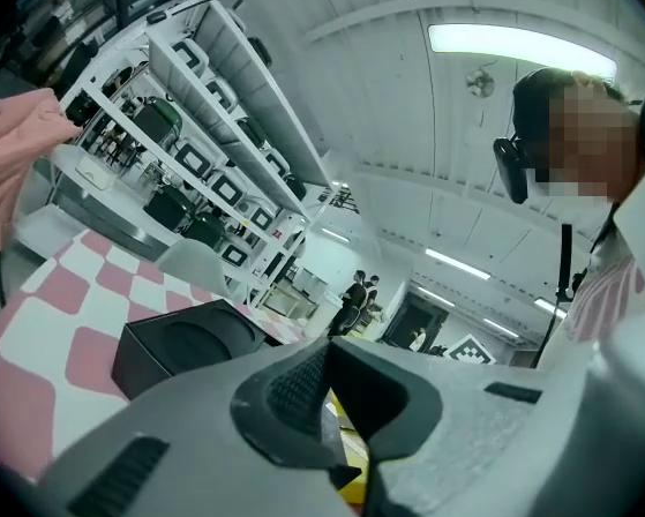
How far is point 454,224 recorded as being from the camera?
2.449m

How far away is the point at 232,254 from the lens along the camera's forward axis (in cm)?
149.6

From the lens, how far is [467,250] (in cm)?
271.7

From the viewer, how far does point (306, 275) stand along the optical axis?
5.826 m

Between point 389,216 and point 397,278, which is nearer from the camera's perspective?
point 389,216

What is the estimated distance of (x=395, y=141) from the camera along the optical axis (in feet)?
6.222

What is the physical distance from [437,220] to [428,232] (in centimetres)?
49.2

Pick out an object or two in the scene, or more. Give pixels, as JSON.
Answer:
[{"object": "long lamp", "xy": [519, 45]}]

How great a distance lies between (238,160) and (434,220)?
308.3 centimetres

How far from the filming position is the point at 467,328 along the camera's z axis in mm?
4455

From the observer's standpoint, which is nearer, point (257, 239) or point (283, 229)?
point (283, 229)

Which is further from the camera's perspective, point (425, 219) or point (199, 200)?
point (425, 219)

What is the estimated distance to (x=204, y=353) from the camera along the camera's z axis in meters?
0.151

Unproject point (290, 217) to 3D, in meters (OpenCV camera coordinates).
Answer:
(-0.353, -0.447, 1.857)

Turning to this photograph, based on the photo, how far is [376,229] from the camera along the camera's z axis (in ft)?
13.831

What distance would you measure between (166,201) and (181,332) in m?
1.281

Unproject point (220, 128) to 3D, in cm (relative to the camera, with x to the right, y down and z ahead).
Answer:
(-75.9, -95.8, 100.6)

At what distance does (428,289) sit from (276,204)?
16.440 feet
